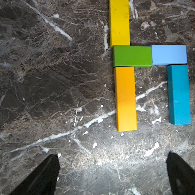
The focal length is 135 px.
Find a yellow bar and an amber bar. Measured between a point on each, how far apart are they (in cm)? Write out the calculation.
Yellow bar: pixel (119, 15), depth ~ 20.7 cm
Amber bar: pixel (125, 99), depth ~ 20.2 cm
Difference across the image ~ 12.1 cm
Depth difference = 20.7 - 20.2 = 0.5 cm
Distance = sqrt(difference across the image**2 + depth difference**2) = sqrt(12.1**2 + 0.5**2) = 12.1 cm
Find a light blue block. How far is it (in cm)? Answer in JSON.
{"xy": [169, 55], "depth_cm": 21.6}
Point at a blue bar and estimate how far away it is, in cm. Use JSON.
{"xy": [178, 94], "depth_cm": 21.5}
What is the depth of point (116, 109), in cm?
20.7
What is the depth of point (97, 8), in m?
0.218
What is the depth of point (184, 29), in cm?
23.9
